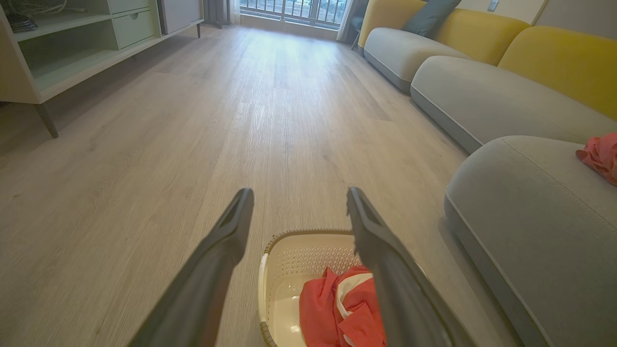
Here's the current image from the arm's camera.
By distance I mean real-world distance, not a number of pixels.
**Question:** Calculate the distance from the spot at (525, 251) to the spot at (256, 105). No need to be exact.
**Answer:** Approximately 125 cm

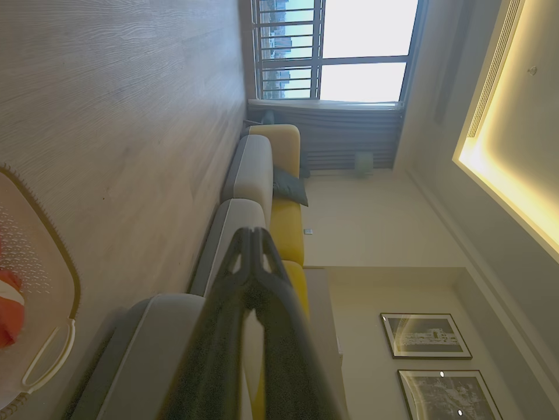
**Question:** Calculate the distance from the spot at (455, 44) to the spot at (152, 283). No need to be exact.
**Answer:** Approximately 455 cm

